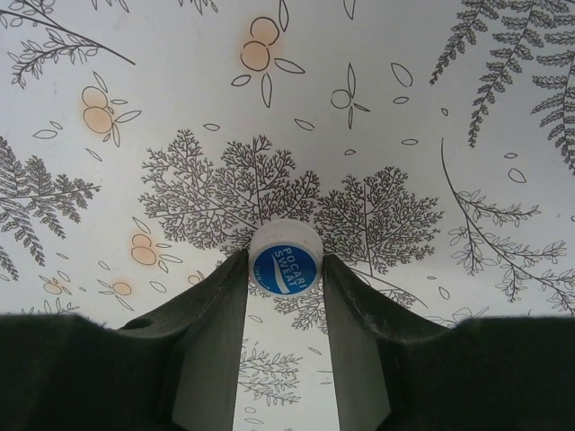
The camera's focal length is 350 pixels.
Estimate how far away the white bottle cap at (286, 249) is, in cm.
14.5
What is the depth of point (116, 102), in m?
0.123
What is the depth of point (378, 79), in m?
0.116
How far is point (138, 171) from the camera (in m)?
0.136
